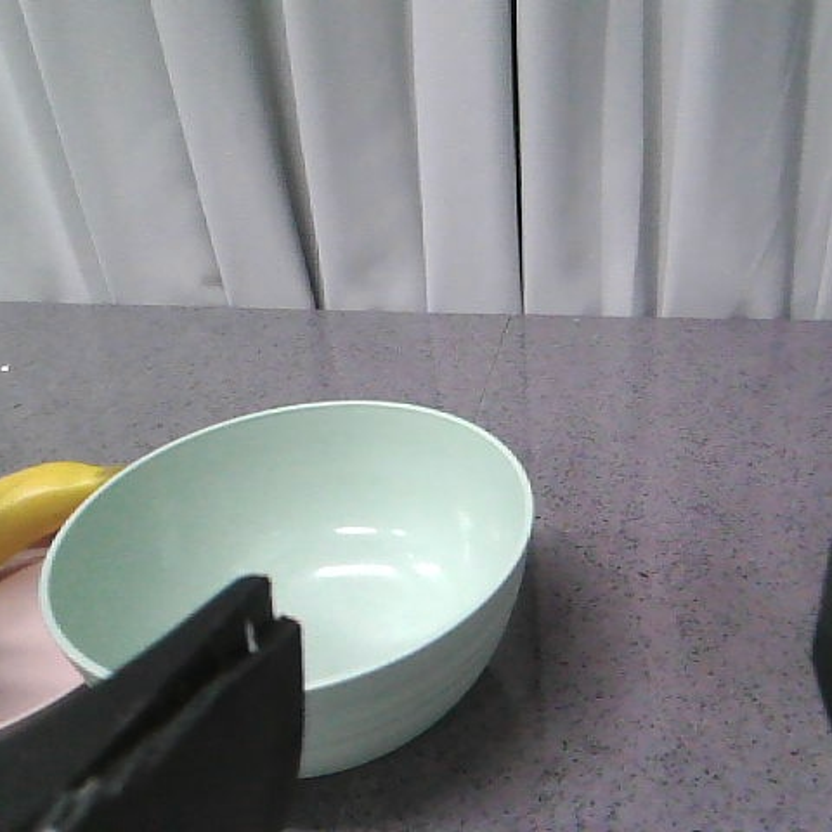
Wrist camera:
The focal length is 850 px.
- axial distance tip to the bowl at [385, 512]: 30.6 centimeters
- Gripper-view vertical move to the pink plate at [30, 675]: down
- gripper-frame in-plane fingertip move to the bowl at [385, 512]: 8.5 centimeters left / 14.7 centimeters down
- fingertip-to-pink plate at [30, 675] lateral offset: 24.7 centimeters left
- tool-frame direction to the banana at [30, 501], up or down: down
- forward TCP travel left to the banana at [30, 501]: 31.6 centimeters
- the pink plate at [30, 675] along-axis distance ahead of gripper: 24.0 centimeters
